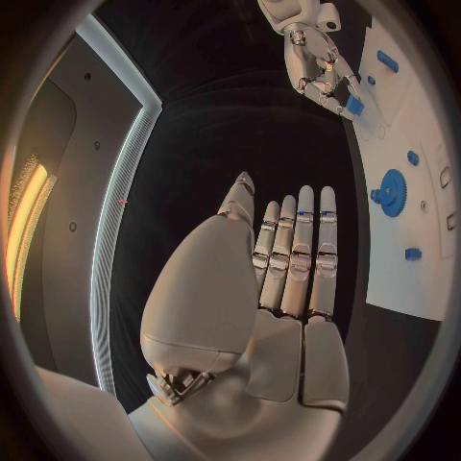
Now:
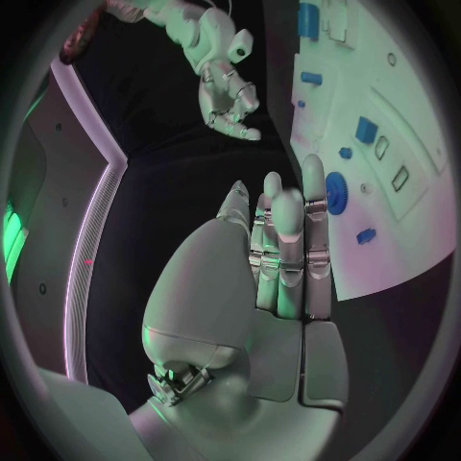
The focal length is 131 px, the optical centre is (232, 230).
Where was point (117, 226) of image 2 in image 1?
[150, 168]
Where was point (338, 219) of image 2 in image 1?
[390, 222]
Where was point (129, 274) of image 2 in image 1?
[159, 215]
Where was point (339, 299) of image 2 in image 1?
[368, 301]
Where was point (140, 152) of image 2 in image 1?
[177, 95]
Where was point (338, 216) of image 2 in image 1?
[391, 219]
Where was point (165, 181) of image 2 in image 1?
[203, 126]
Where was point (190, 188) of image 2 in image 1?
[230, 137]
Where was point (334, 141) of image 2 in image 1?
[403, 139]
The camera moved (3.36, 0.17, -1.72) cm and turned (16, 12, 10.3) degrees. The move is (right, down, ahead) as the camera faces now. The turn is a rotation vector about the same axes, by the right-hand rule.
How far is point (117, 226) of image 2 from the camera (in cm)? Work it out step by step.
Match in image 1: (150, 168)
Lens distortion: too large to triangulate
Estimated depth: about 78.0 cm
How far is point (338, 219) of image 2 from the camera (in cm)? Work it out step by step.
Match in image 1: (390, 222)
Lens distortion: too large to triangulate
Estimated depth: about 19.0 cm
